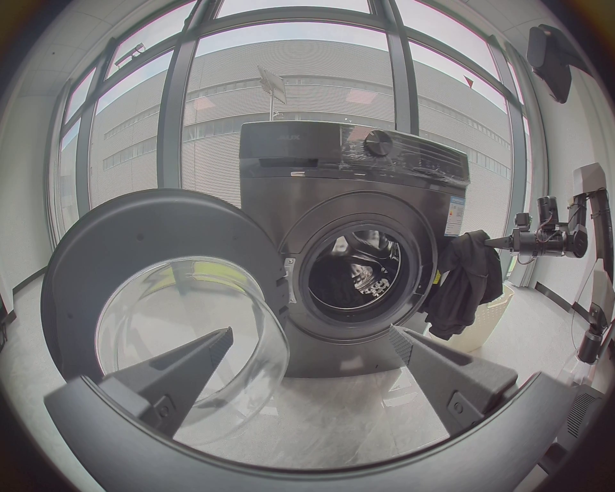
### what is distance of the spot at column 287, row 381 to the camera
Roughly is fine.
~541 millimetres

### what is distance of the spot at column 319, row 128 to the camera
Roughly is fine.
~298 millimetres

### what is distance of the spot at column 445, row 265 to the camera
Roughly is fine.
~350 millimetres

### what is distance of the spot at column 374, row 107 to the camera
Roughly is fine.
~793 millimetres

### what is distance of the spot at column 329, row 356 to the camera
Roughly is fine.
~497 millimetres

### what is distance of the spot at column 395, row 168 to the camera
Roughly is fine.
~312 millimetres

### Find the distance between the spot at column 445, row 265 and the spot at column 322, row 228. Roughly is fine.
~334 millimetres

